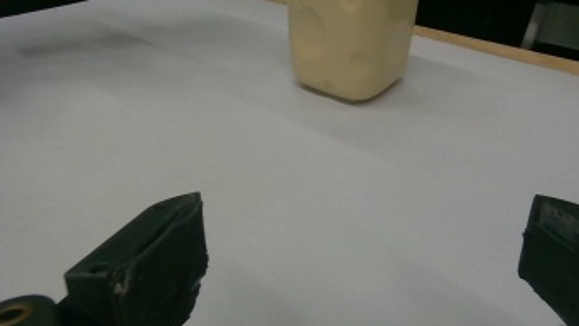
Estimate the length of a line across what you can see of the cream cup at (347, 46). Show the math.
Actual span ~ 9.5 cm
Opposite edges: (291, 46), (409, 46)
Span in pixels = 409 - 291 = 118 px
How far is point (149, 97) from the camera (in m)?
0.31
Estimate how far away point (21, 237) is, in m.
0.19
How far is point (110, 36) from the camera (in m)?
0.41
